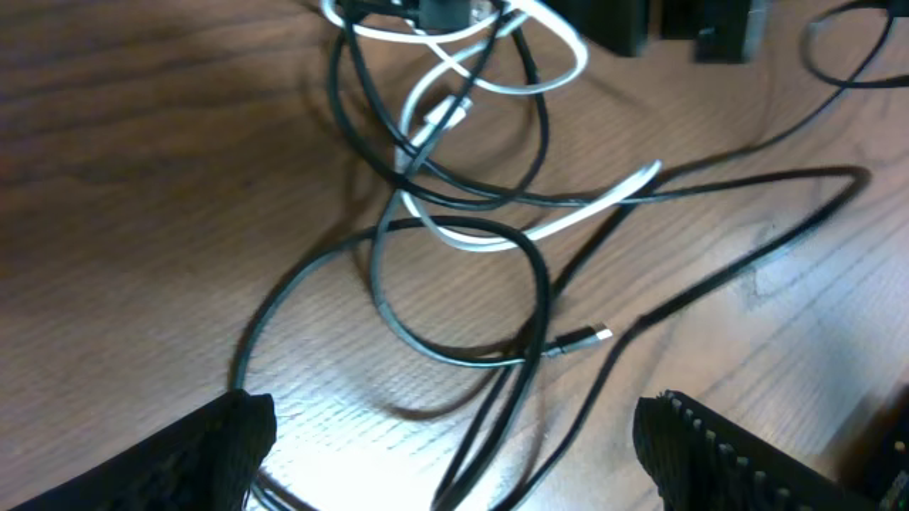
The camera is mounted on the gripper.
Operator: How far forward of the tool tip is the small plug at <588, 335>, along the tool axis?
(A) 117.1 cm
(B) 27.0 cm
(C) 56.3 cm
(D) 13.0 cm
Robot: D
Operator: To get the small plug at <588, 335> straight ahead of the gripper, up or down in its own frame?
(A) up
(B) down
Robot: B
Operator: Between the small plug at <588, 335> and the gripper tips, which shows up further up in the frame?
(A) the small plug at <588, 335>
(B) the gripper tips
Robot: A
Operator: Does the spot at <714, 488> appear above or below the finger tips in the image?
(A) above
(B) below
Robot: B
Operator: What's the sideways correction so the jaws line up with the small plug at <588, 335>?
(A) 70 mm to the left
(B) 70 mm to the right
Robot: B
